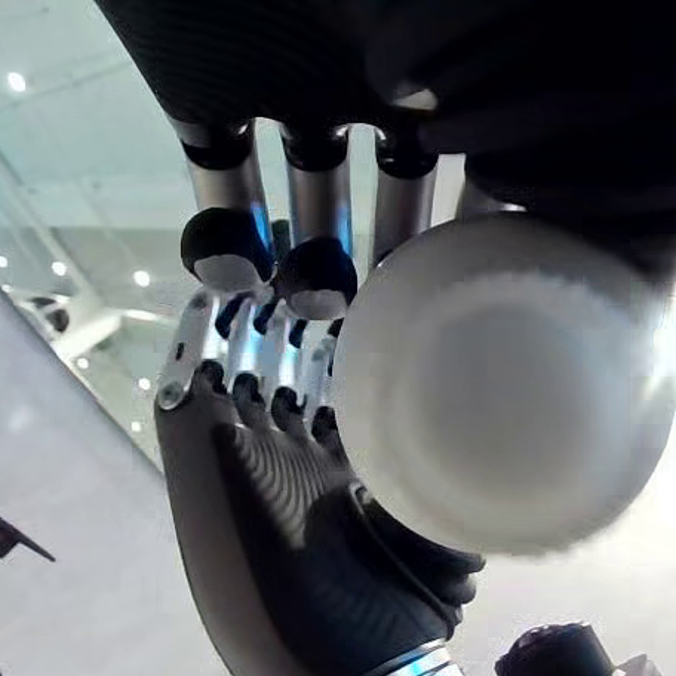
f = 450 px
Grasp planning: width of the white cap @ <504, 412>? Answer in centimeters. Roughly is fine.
5 centimeters
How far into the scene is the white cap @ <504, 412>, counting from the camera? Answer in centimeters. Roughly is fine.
7 centimeters
